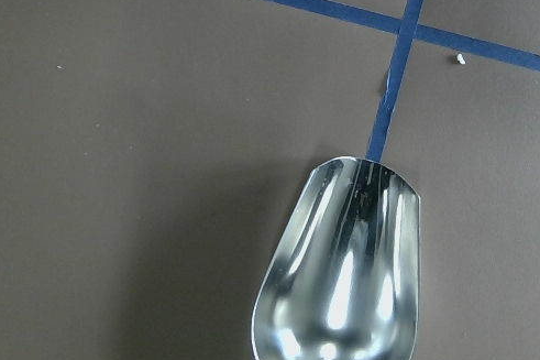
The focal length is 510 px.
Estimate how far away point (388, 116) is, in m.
0.337
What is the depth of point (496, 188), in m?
0.339
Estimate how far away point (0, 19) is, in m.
0.333
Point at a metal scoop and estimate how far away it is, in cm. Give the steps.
Location: (335, 307)
Edges: (265, 277), (418, 277)
Span in the image = 418 − 265 = 153 px
Actual span ≈ 9.7 cm
Distance = focal length × actual span ÷ span in the image = 510 × 9.7 ÷ 153 = 32.3 cm
